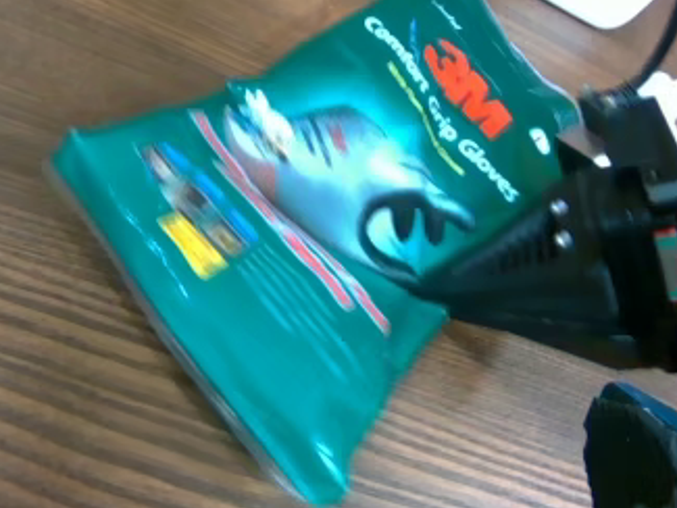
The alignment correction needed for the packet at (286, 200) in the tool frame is 1.7 cm right and 4.6 cm down.
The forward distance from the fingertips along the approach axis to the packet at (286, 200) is 15.7 cm.
